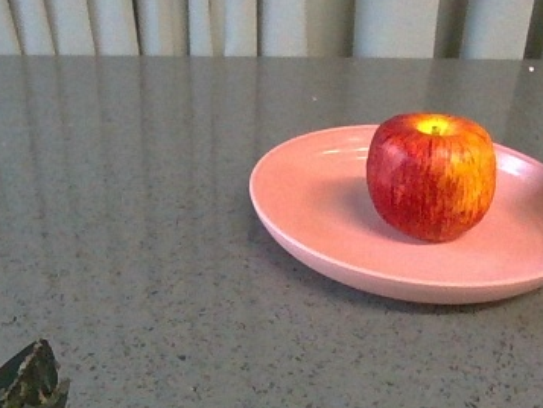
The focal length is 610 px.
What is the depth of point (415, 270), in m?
0.323
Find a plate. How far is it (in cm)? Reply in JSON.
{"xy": [323, 204], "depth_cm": 38.2}
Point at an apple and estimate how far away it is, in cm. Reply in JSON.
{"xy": [429, 175], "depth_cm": 31.2}
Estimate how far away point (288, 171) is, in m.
0.393
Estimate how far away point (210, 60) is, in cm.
70.0
